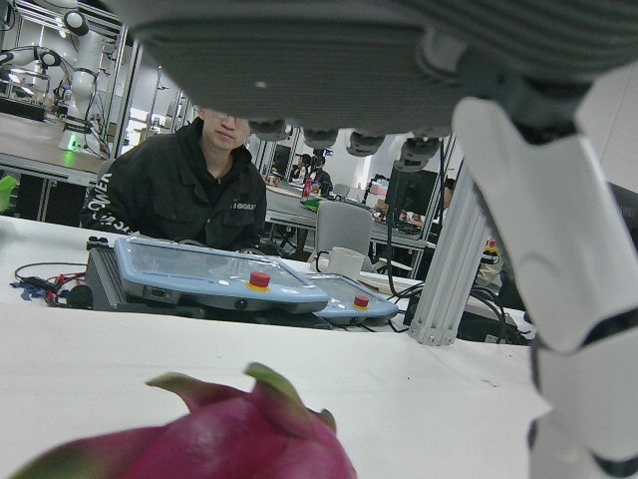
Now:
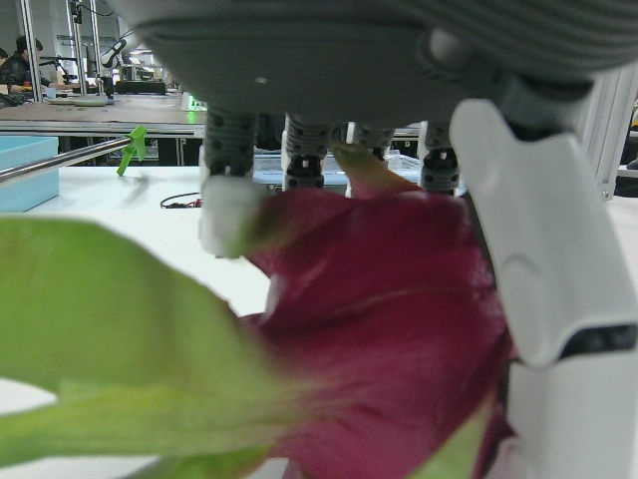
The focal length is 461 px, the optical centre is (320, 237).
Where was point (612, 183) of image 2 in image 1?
[455, 328]
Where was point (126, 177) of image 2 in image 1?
out of view
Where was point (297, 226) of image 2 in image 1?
out of view
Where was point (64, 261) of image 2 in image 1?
out of view
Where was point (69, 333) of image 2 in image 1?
out of view
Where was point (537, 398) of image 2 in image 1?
out of view
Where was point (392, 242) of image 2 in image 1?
out of view
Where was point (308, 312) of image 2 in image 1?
out of view
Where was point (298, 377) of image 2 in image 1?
out of view
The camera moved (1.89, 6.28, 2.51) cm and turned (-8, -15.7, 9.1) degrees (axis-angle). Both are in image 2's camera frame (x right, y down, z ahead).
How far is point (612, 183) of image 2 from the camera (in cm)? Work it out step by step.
Same point in image 1: (455, 328)
Lens distortion: small
With the camera's turn undone = (455, 328) rotated by (8, 15.7, -9.1) degrees = (614, 234)
Parallax in y = 234 - 183 = 51 px
Pixels from centre = 234 - 237 = -3 px
Depth = (focal length * move down - pixels from centre * move ahead) / parallax = (461 * 6.28 - (-3) * 2.51) / 51 = (2895.08 - (-7.53)) / 51 = 2902.61 / 51 = 56.9 cm
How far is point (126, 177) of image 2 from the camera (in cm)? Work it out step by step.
Same point in image 1: out of view, so can't triangulate
Estimated depth ≈ 100.5 cm
